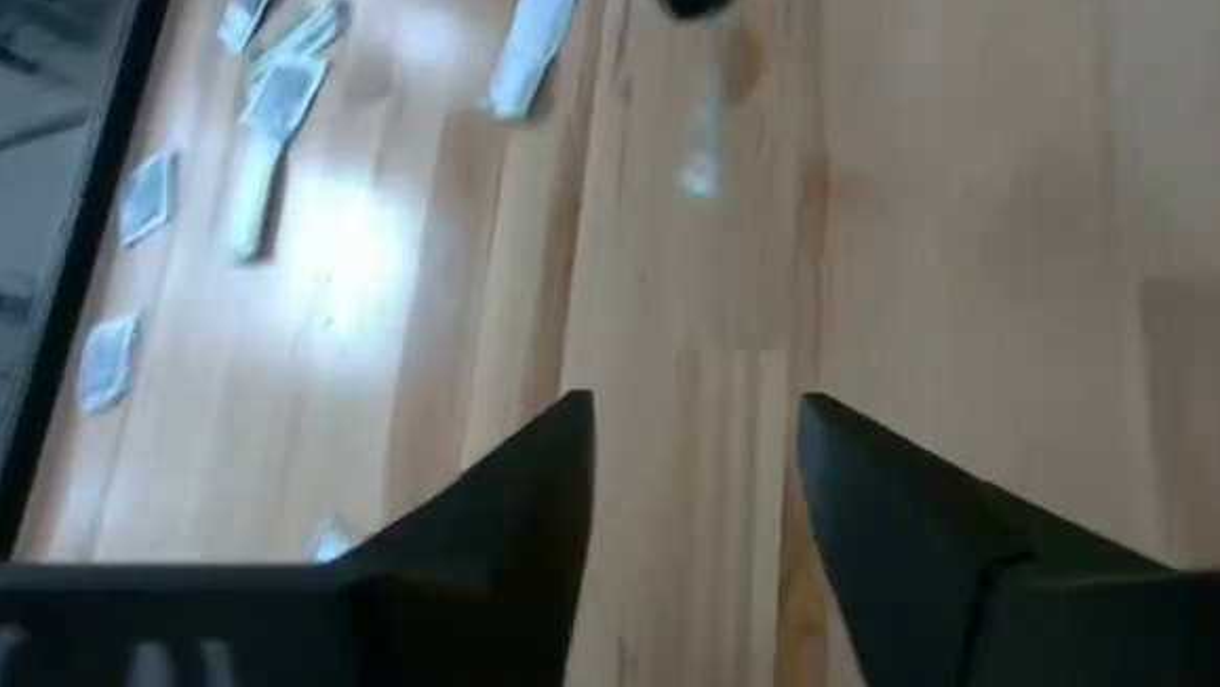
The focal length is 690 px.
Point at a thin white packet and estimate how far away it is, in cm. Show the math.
Position in the image: (112, 340)
Endpoints: (98, 411), (114, 319)
Apparent size = √((114 − 98)² + (411 − 319)²) = 93 px
Real size ≈ 5.9 cm
Distance = focal length × real size / apparent size = 690 × 5.9 / 93 = 43.8 cm
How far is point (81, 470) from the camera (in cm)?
41.5
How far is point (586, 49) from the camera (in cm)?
29.8
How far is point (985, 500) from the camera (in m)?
0.071
